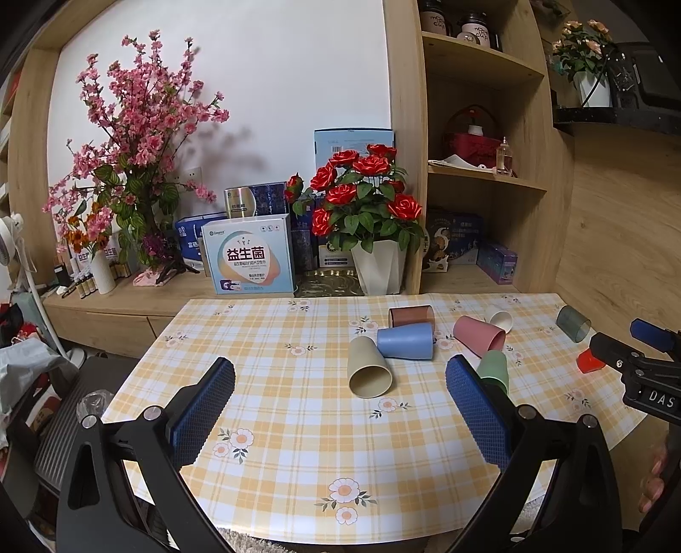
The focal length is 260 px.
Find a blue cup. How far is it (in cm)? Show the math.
Pixel: (410, 340)
Edges: (376, 341), (432, 341)
Size in the image = 432 - 376 = 56 px
Physical size ~ 10.5 cm
Depth = focal length * physical size / size in the image = 260 * 10.5 / 56 = 48.8 cm
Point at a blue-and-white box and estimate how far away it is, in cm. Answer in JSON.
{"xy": [249, 250], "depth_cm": 76.2}
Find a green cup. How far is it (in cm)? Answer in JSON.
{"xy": [493, 371], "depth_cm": 35.2}
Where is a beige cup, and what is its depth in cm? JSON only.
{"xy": [370, 377], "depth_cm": 44.4}
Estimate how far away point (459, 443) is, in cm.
31.1
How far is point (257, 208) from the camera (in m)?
0.815
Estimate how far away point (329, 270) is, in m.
0.967
